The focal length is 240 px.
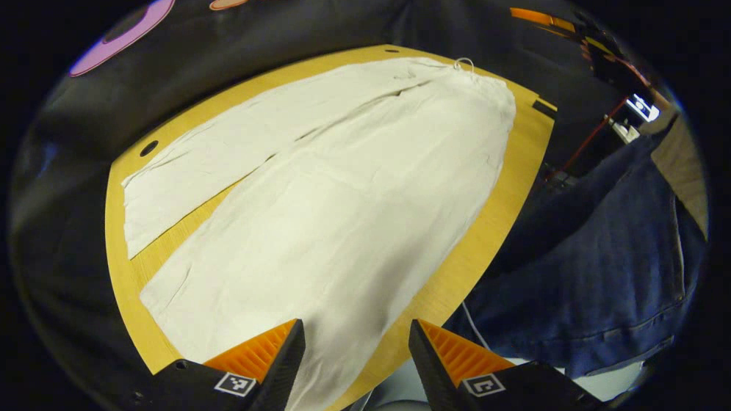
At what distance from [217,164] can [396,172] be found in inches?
8.95

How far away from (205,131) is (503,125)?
1.678ft

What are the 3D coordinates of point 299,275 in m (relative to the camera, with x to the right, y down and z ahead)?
(-0.052, 0.061, 0.170)

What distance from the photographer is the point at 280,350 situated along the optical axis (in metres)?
0.091

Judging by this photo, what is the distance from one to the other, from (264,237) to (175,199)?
156mm

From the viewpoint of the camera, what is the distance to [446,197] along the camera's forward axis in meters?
0.222

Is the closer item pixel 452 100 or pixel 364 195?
pixel 364 195

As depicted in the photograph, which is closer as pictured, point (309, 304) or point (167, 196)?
point (309, 304)

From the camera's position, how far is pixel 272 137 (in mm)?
292

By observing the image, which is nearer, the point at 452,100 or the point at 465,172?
the point at 465,172

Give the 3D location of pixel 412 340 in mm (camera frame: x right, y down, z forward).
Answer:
(30, 93, 119)

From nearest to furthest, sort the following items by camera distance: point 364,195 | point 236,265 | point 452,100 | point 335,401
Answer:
1. point 335,401
2. point 236,265
3. point 364,195
4. point 452,100

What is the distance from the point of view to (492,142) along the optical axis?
0.964ft

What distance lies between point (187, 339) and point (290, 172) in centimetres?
21.6

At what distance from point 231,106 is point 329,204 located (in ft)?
1.175

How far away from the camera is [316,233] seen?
0.195m

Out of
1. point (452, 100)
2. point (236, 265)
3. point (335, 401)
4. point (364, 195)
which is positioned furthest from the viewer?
point (452, 100)

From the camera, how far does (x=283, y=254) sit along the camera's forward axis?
7.16 inches

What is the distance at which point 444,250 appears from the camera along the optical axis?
0.188 meters

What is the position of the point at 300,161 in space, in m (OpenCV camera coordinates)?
(-0.073, -0.057, 0.254)

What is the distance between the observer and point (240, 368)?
2.66 inches

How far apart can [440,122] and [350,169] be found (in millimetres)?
170

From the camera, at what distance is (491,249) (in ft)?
0.620
